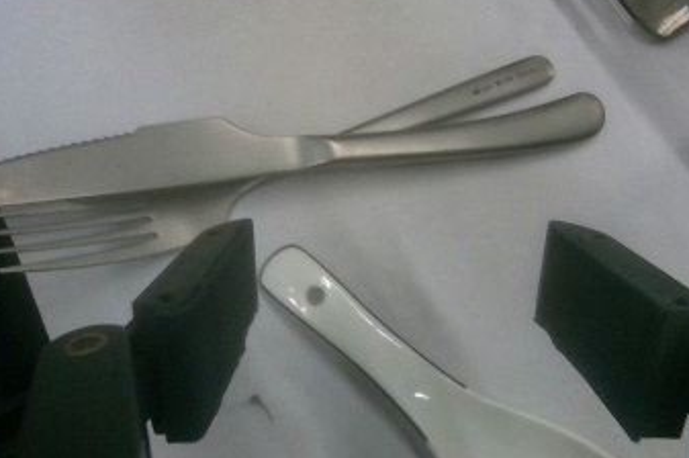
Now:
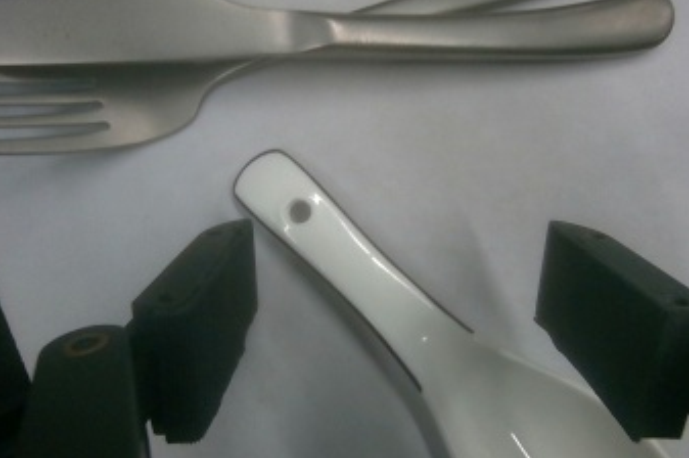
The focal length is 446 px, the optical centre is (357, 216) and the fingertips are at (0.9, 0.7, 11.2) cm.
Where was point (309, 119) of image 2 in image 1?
[317, 218]
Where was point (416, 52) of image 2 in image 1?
[400, 158]
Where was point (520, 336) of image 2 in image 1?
[507, 387]
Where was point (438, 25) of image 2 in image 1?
[415, 136]
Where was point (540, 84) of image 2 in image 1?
[503, 174]
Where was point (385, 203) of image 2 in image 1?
[384, 282]
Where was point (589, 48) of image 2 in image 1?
[539, 142]
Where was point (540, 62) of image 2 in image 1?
[501, 157]
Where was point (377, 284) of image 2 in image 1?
[381, 350]
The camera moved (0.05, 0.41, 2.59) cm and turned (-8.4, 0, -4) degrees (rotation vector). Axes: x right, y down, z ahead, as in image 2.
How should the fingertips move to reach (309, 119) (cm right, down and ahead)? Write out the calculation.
Same point in image 1: (317, 218)
Lens distortion: small
Without the rotation = (317, 218) rotated by (8.4, 0, 4) degrees = (319, 149)
Shift in y = 149 - 119 = 30 px
Pixels from centre = 149 - 216 = -67 px
Depth = (focal length * move down - pixels from centre * move ahead) / shift = (446 * 0.41 - (-67) * 2.59) / 30 = (182.86 - (-173.53)) / 30 = 356.39 / 30 = 11.9 cm
Right of the camera = (x - centre x) * depth / focal length = (309 - 357) * 11.9 / 446 = -1.3 cm
Down from the camera = (y - centre y) * depth / focal length = (119 - 216) * 11.9 / 446 = -2.6 cm
From the fingertips = (right, down, depth) - fingertips = (-1.3, -2.6, 11.9) - (0.9, 0.7, 11.2) = (-2.2, -3.3, 0.7) cm
Between the fingers? no
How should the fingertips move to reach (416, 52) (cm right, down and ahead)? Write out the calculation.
Same point in image 1: (400, 158)
Lens distortion: small
Without the rotation = (400, 158) rotated by (8.4, 0, 4) degrees = (408, 93)
Shift in y = 93 - 52 = 41 px
Pixels from centre = 93 - 216 = -123 px
Depth = (focal length * move down - pixels from centre * move ahead) / shift = (446 * 0.41 - (-123) * 2.59) / 41 = (182.86 - (-318.57)) / 41 = 501.43 / 41 = 12.2 cm
Right of the camera = (x - centre x) * depth / focal length = (416 - 357) * 12.2 / 446 = 1.6 cm
Down from the camera = (y - centre y) * depth / focal length = (52 - 216) * 12.2 / 446 = -4.5 cm
From the fingertips = (right, down, depth) - fingertips = (1.6, -4.5, 12.2) - (0.9, 0.7, 11.2) = (0.7, -5.2, 1.0) cm
Between the fingers? no
